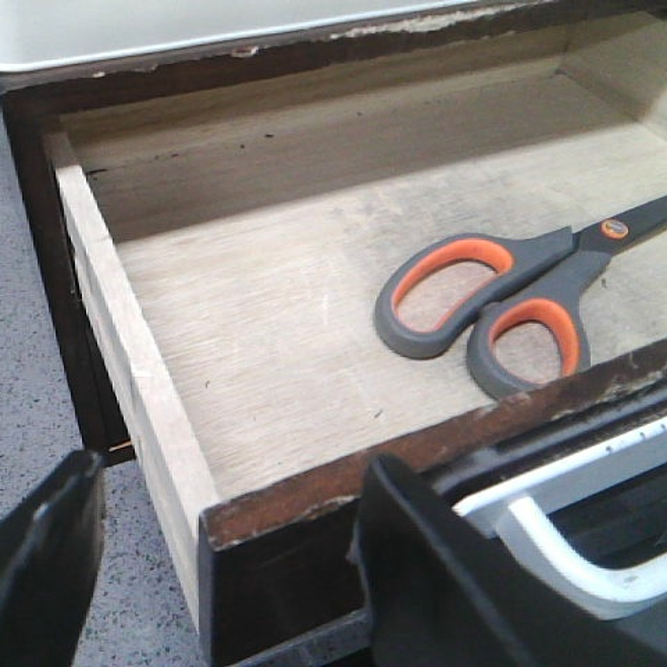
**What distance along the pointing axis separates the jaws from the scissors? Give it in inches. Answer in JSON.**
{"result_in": 6.7}

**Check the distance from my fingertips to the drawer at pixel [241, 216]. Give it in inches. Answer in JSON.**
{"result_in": 8.5}

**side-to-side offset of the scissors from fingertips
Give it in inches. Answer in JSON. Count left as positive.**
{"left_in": -5.1}

